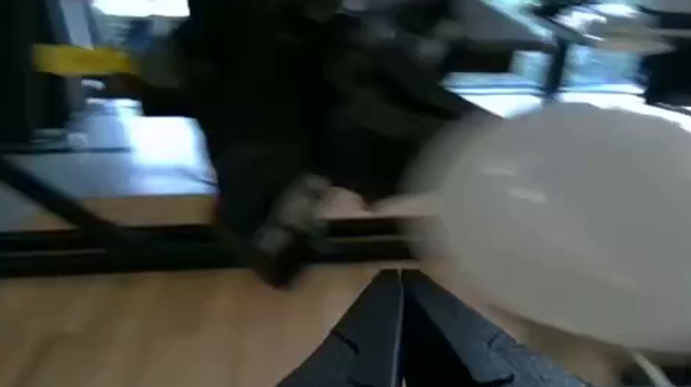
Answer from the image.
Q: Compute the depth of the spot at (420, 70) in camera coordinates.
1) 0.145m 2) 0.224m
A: 2
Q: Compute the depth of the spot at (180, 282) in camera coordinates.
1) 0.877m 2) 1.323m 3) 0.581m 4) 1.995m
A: 3
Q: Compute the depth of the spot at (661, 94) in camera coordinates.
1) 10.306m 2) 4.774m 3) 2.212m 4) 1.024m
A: 3
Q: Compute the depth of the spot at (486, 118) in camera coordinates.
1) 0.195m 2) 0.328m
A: 1
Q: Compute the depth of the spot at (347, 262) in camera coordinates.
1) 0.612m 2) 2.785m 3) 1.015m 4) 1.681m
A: 1
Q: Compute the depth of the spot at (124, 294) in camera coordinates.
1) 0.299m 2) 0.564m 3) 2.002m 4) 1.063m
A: 2
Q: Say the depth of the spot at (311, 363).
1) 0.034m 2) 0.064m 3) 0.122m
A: 2
